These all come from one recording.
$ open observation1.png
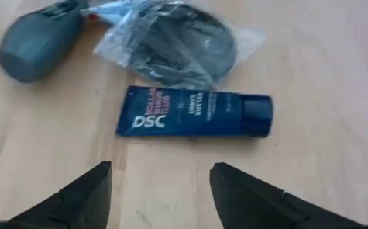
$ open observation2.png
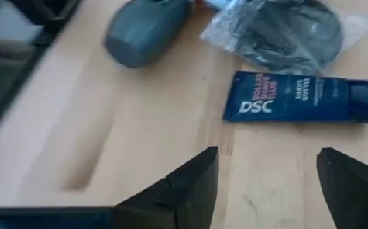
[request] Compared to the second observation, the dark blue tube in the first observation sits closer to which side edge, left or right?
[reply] left
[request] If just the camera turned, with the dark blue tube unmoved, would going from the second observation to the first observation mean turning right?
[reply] yes
